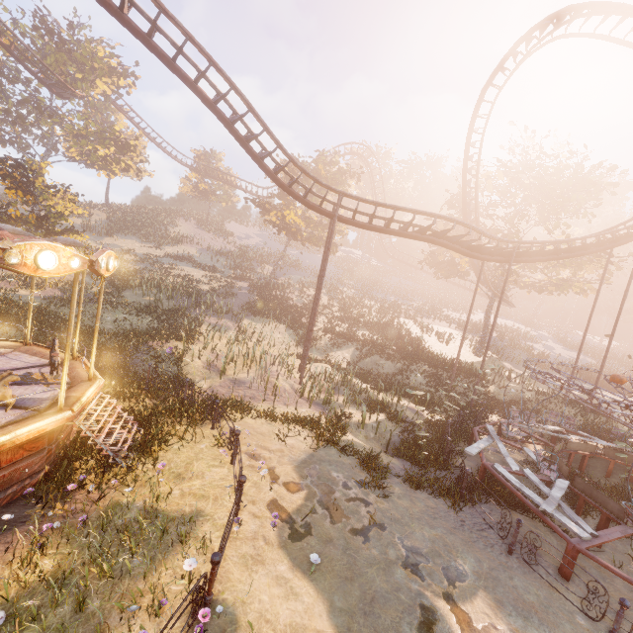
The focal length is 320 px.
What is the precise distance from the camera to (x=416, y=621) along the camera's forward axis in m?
5.70

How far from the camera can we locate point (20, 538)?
236 inches

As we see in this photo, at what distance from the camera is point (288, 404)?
13.9 m

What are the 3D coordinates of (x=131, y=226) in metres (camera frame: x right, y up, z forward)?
(-25.29, 12.21, 43.16)

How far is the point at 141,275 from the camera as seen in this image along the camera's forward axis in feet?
92.1

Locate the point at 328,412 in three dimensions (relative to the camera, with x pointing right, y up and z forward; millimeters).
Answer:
(511, -3987, 13086)

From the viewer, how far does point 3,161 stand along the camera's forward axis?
17859 millimetres

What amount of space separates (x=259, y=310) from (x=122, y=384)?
15.2 metres

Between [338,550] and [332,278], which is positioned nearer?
[338,550]

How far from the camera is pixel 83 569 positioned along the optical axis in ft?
18.1

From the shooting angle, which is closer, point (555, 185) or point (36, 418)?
point (36, 418)

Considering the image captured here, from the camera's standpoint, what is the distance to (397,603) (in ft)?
19.5

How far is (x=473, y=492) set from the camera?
32.2 feet

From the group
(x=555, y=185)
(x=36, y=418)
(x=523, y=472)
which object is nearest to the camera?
(x=36, y=418)

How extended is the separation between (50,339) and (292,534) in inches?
568

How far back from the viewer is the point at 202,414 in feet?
36.5

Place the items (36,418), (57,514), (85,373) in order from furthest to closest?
1. (85,373)
2. (36,418)
3. (57,514)

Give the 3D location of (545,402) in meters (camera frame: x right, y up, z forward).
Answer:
(15.12, -5.65, 20.91)

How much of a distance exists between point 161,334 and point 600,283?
2705 centimetres

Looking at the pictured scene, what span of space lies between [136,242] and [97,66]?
1726 centimetres

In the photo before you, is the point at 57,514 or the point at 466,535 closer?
the point at 57,514

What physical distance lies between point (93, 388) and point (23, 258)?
4.36m

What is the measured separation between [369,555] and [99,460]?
7020 mm
